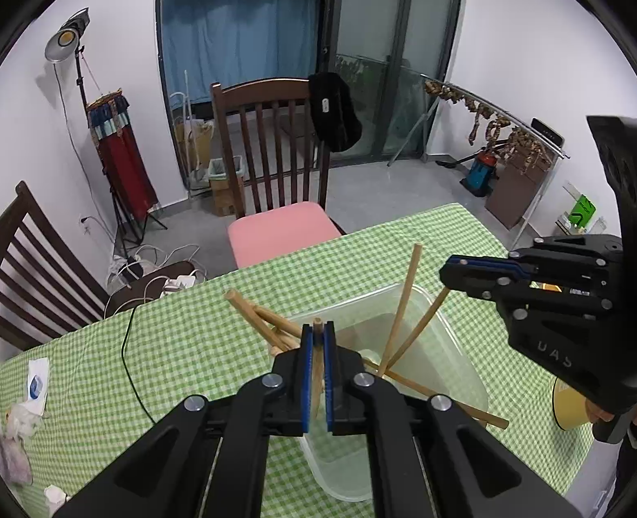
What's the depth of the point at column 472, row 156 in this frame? 2.072 meters
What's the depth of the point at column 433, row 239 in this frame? 0.510 meters
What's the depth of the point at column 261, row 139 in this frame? 0.751 meters
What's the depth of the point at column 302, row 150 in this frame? 2.106 meters
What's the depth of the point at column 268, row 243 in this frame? 0.811 meters
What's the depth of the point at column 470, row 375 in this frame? 0.168 meters
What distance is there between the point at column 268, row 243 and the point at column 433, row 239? 0.511 meters
